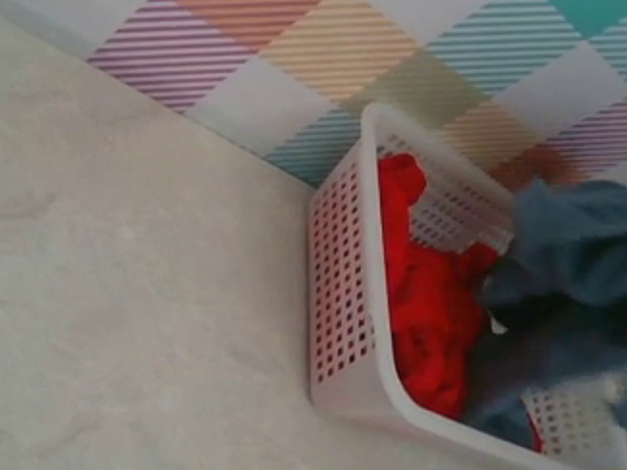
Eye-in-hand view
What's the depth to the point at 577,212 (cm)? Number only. 51.5
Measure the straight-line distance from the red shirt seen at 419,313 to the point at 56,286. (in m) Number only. 0.284
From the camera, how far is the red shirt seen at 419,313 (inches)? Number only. 23.7
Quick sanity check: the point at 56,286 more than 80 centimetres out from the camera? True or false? false
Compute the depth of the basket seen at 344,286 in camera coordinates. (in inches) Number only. 21.6
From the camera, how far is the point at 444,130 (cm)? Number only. 64.2
